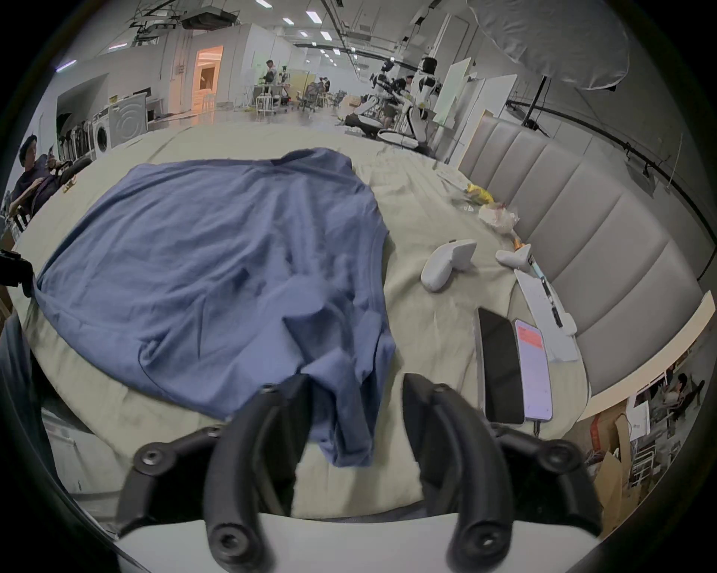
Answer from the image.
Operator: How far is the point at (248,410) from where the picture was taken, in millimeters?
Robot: Approximately 66 mm.
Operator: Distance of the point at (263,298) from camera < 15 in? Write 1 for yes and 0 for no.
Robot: 1
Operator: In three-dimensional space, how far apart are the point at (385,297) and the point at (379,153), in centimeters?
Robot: Close to 67.0 cm.
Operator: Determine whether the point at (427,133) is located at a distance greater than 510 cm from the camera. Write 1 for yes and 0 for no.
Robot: 0
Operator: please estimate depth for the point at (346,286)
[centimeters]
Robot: About 23.4 cm from the camera.
